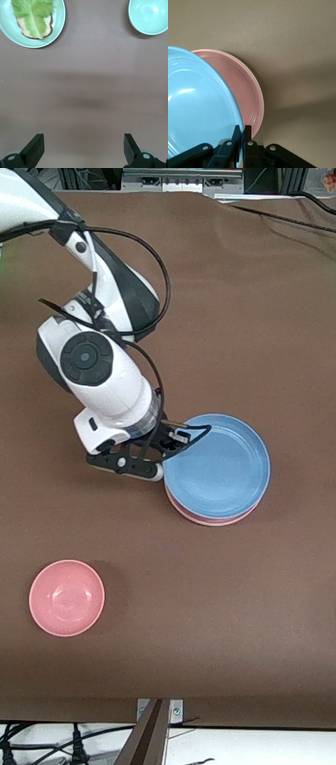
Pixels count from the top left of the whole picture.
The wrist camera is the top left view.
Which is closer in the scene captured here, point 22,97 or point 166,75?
point 166,75

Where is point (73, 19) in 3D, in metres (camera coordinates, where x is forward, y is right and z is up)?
(0.414, -0.033, 0.194)

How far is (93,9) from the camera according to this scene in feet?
1.327

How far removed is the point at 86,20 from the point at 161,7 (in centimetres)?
22.0

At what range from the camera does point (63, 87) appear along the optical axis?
1.519ft

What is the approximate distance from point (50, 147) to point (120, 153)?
27.1cm

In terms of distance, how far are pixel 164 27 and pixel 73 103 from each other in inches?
14.28

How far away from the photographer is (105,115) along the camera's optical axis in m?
0.477

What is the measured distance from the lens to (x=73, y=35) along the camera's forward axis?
0.424 m

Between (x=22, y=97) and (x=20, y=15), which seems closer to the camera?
(x=20, y=15)

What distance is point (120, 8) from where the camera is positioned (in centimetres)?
39.9

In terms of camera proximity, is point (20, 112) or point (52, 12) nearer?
point (52, 12)

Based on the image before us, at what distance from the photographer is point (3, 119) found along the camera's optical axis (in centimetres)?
50.3

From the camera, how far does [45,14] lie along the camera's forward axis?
39.8 centimetres

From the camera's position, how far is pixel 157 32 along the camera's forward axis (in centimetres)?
37.2

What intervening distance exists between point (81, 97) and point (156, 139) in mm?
326

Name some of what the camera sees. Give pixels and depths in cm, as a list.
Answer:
- lettuce plate [58, 21]: 40.7 cm

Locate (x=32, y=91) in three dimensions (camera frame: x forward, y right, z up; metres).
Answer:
(0.472, -0.176, -0.025)
